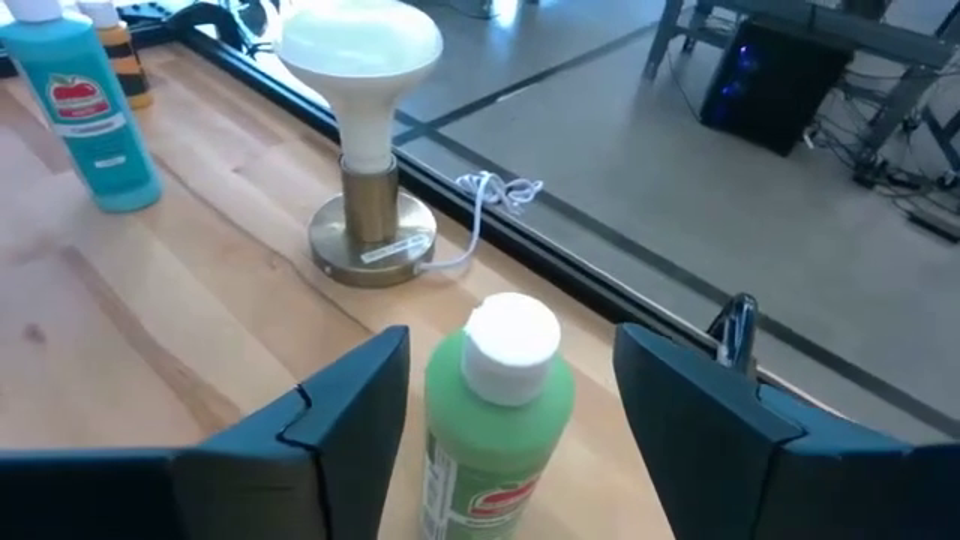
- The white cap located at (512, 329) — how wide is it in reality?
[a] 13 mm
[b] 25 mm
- b
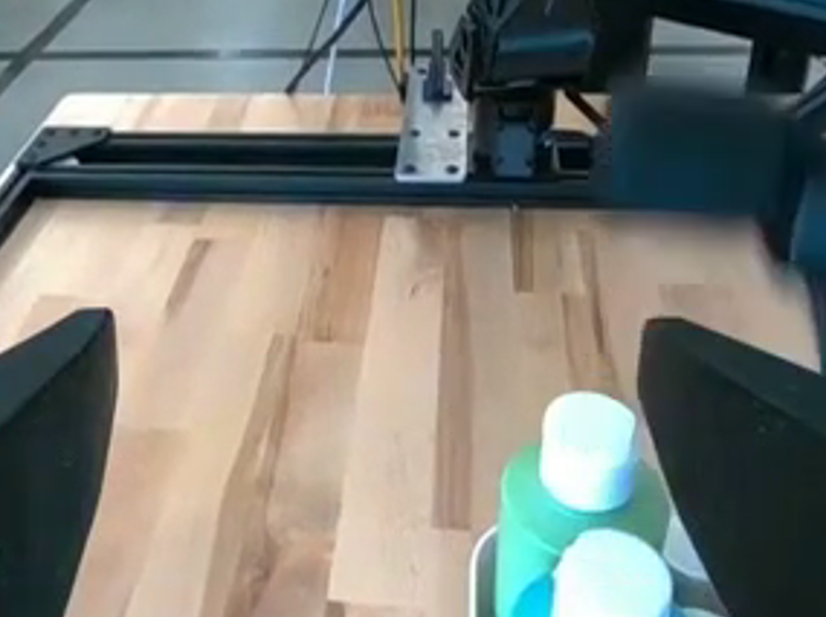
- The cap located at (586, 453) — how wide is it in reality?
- 25 mm
